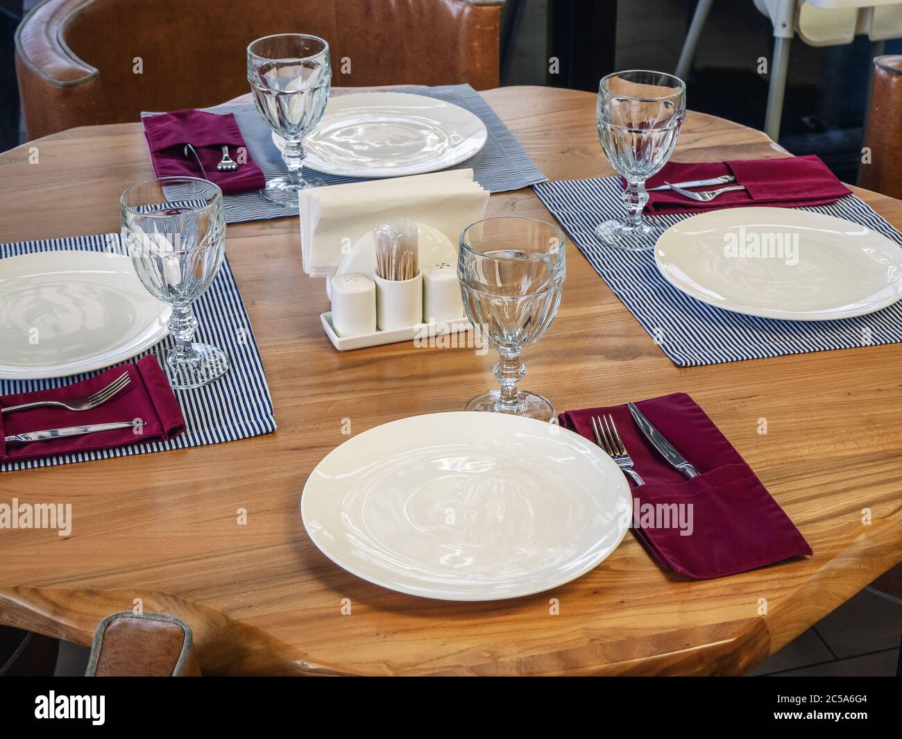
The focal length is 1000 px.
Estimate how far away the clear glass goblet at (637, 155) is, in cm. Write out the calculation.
Edge pixels: (641, 70), (640, 250)
Real size parallel to the image plane ~ 21.3 cm
Apparent size = sqrt((641 - 640)**2 + (250 - 70)**2) = 180 px
Depth = focal length * real size / apparent size = 1000 * 21.3 / 180 = 118.3 cm
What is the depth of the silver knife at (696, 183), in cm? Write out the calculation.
Edge pixels: (648, 189), (734, 178)
Real size parallel to the image plane ~ 11.4 cm
Apparent size = sqrt((734 - 648)**2 + (189 - 178)**2) = 87 px
Depth = focal length * real size / apparent size = 1000 * 11.4 / 87 = 131.0 cm
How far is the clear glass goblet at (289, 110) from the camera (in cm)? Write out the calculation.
Edge pixels: (288, 33), (288, 206)
Real size parallel to the image plane ~ 21.9 cm
Apparent size = 206 - 33 = 173 px
Depth = focal length * real size / apparent size = 1000 * 21.9 / 173 = 126.6 cm
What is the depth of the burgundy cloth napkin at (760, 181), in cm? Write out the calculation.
Edge pixels: (646, 189), (838, 178)
Real size parallel to the image plane ~ 25.1 cm
Apparent size = sqrt((838 - 646)**2 + (189 - 178)**2) = 192 px
Depth = focal length * real size / apparent size = 1000 * 25.1 / 192 = 130.7 cm
